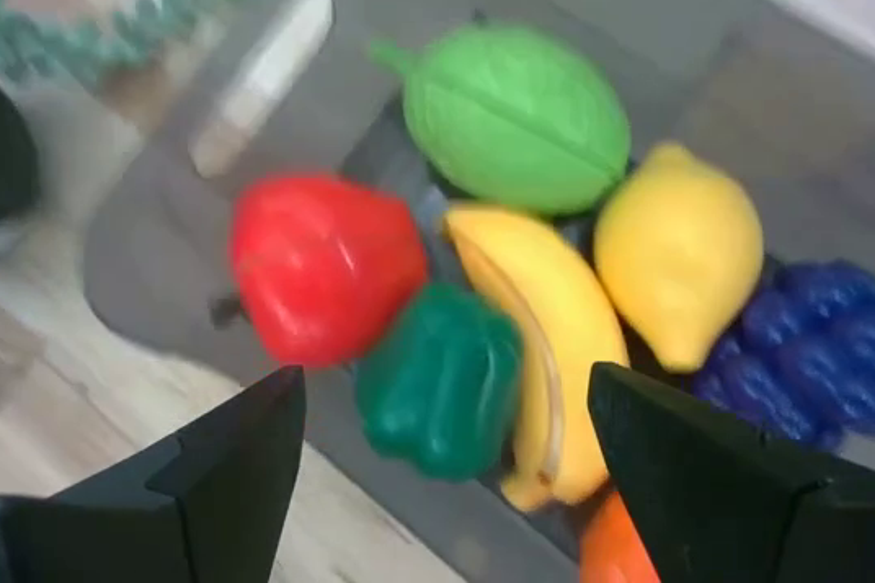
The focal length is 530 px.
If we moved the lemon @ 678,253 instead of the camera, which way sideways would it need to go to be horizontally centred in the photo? left
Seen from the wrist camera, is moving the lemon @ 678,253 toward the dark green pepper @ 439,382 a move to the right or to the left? left
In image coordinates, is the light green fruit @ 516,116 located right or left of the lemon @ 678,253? left
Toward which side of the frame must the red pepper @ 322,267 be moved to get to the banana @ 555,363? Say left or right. right
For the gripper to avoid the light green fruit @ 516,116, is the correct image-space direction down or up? down
